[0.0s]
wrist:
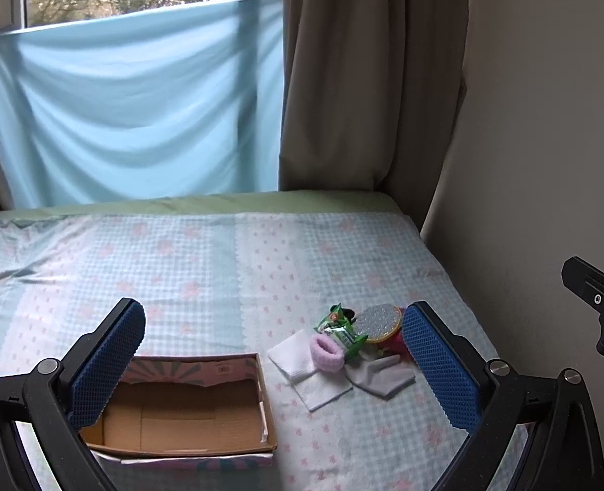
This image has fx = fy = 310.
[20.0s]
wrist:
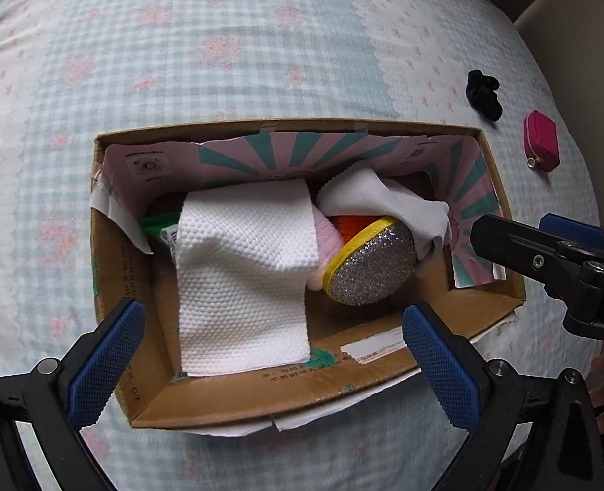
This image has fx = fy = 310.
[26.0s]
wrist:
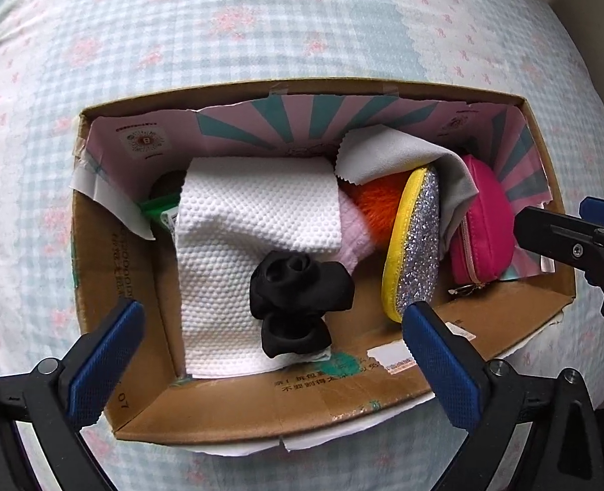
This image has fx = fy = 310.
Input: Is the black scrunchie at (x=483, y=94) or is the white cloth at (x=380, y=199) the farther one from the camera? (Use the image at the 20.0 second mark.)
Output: The black scrunchie
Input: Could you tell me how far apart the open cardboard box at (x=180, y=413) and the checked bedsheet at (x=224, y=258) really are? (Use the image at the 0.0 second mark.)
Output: 15.8 inches
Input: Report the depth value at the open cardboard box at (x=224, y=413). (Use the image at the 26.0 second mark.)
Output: 5.4 inches
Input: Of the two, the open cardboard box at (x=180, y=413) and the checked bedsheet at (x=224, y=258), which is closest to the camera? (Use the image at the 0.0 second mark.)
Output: The open cardboard box
